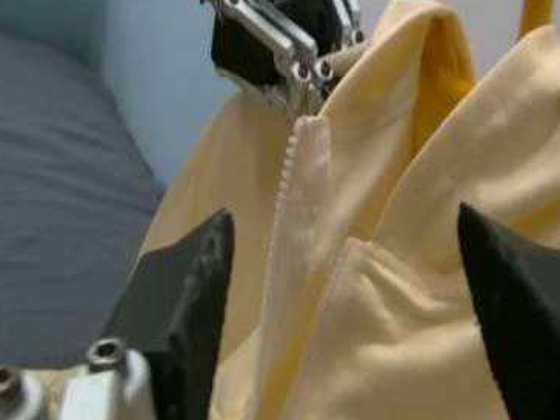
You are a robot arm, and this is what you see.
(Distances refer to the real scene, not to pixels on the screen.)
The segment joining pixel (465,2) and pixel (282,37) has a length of 497 millimetres.
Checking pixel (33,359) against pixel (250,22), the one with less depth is pixel (250,22).
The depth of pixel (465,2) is 674 millimetres.
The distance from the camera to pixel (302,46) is 270 millimetres.
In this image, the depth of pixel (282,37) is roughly 268 millimetres.
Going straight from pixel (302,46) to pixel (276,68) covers 17 millimetres.
